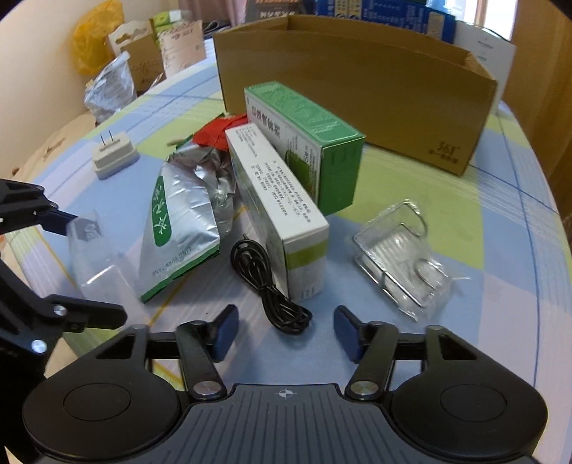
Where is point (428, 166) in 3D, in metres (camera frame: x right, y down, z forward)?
(0.161, -0.088, 0.258)

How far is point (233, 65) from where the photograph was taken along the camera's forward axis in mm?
267

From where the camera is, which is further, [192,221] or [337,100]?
[337,100]

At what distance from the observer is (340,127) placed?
136 mm

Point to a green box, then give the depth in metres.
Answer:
(307, 136), 0.133 metres

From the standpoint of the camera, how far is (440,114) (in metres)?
0.209

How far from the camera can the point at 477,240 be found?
19.8 centimetres

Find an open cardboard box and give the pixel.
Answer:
(358, 82)

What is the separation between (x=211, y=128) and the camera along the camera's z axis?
210 mm

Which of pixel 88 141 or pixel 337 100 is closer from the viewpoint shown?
pixel 337 100

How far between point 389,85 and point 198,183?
20.3 centimetres

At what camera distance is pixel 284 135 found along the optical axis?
15.4cm

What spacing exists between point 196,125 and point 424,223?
0.991 feet

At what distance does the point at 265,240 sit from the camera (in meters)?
0.168

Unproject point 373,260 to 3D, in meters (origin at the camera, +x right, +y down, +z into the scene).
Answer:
(0.059, 0.009, 0.168)

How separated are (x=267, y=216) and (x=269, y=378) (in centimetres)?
9.5

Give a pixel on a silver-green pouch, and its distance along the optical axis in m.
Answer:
[179, 221], 0.166 m

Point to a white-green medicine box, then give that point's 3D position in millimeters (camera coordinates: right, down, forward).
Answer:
(279, 200), at (-2, -23, 133)

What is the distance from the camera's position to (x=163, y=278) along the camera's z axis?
0.160m

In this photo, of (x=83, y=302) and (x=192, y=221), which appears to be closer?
(x=83, y=302)

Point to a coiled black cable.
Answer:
[265, 282]

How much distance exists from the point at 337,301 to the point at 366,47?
23.0 cm
